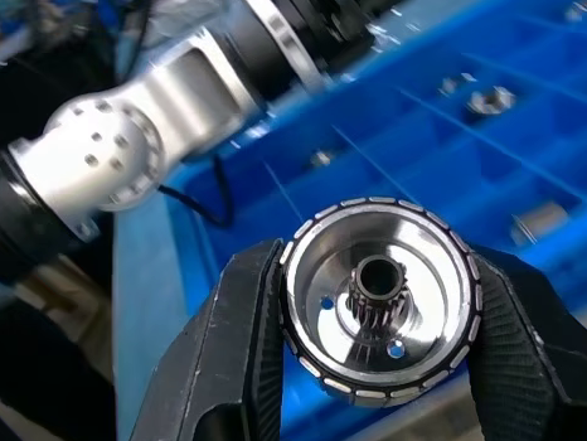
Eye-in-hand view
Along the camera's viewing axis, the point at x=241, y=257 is 8.8 centimetres out.
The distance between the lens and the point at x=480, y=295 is 8.0 centimetres.
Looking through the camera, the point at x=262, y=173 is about 32.9 centimetres away.
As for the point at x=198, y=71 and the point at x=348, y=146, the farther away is the point at x=348, y=146.
